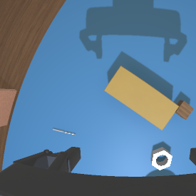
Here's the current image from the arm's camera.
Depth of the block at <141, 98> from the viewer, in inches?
About 9 inches.
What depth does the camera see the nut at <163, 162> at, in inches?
The nut at <163, 162> sits about 10 inches away.
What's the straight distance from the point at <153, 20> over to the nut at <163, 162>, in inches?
It comes to 12 inches.
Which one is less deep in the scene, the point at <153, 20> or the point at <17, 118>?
It looks like the point at <153, 20> is nearer.
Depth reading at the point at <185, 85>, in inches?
I'd estimate 10 inches.
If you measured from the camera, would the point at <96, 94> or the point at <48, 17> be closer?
The point at <96, 94> is closer to the camera.
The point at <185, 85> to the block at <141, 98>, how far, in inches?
Around 4 inches, point to point.
